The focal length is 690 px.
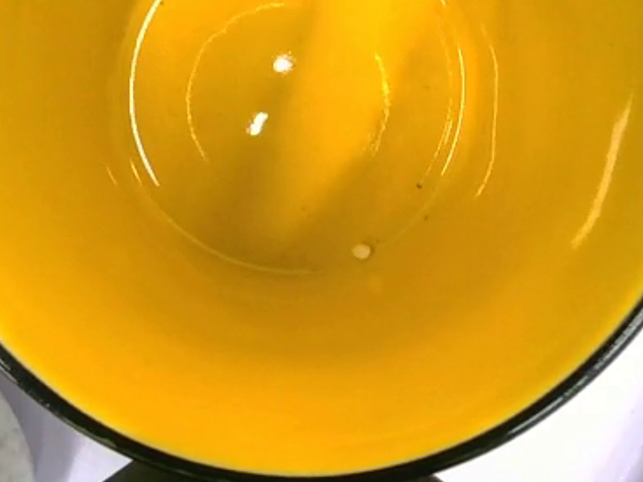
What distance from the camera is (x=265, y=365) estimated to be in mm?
109

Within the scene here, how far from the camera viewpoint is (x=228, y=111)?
0.145 m

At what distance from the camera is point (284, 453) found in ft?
0.285

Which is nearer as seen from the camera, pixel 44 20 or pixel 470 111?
pixel 44 20

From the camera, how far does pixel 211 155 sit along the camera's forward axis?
0.479 feet

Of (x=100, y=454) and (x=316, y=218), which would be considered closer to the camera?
(x=316, y=218)

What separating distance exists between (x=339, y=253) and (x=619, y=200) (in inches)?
2.92

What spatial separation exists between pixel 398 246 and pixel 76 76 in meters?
0.070

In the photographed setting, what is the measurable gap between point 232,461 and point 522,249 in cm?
5.2

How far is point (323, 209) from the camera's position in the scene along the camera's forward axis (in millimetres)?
150

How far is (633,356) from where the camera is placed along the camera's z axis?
0.667 feet

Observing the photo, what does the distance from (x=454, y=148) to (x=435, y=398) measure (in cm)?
6.6

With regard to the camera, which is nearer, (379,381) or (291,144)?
(379,381)

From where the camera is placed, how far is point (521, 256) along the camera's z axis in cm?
10.2

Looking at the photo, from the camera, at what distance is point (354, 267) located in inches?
5.80

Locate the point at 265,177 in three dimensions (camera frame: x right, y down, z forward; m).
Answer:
(-0.012, -0.013, 0.149)

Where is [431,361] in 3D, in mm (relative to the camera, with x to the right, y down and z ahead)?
(16, 18, 100)

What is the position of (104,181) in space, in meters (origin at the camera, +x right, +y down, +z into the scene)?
(-0.039, -0.011, 0.124)

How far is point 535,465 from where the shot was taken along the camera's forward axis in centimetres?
20.5

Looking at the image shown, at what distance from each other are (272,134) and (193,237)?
0.027m

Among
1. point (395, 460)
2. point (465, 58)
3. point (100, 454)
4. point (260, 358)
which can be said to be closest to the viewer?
point (395, 460)

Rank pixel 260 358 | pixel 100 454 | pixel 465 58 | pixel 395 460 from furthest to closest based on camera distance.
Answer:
pixel 100 454
pixel 465 58
pixel 260 358
pixel 395 460

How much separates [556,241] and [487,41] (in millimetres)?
44
